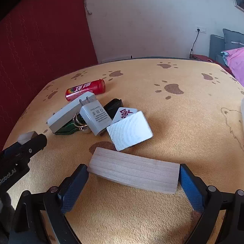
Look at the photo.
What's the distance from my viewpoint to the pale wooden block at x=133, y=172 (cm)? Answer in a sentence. The camera sees the pale wooden block at x=133, y=172 at a depth of 10.0 centimeters.
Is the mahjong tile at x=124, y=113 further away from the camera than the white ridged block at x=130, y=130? Yes
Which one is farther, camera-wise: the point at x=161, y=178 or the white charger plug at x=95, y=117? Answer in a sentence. Between the point at x=161, y=178 and the white charger plug at x=95, y=117, the greater distance from the camera belongs to the white charger plug at x=95, y=117.
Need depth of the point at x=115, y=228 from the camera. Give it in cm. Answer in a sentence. In this image, the depth of the point at x=115, y=228 is roughly 8.0 centimeters.
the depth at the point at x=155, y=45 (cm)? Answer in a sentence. The point at x=155, y=45 appears at a camera distance of 118.8 centimeters.
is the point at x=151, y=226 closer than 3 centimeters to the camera No
